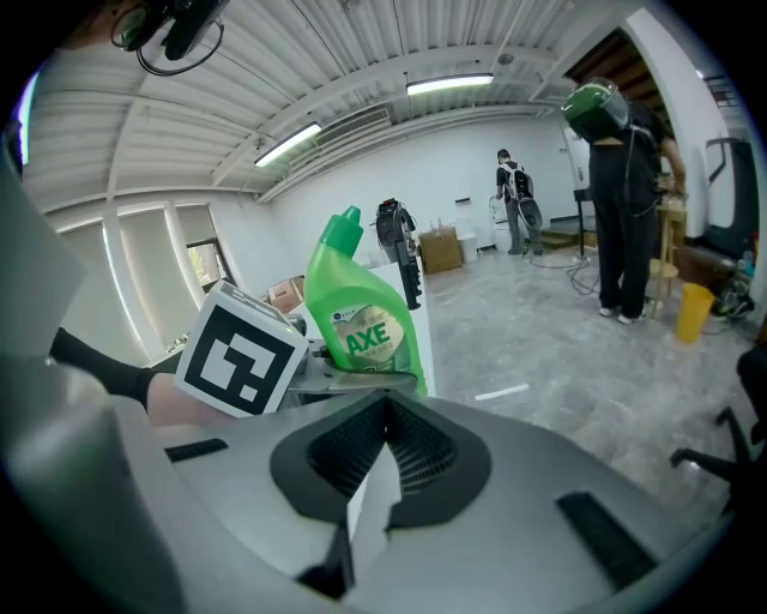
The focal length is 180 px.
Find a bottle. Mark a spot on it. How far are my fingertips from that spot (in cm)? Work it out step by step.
Where the fingertips would meet: pixel (374, 387), depth ≈ 10.7 cm
Bottle: pixel (363, 320), depth ≈ 14.2 cm
Forward = object depth - fingertip depth = 14.2 - 10.7 = 3.5 cm
Right of the fingertips ≈ -1.0 cm
Down from the fingertips ≈ -3.8 cm
Total distance = √(forward² + right² + down²) = √(3.5² + (-1.0)² + (-3.8)²) = 5.3 cm
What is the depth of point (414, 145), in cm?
263.1
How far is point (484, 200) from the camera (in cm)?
277.7
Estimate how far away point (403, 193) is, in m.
2.998
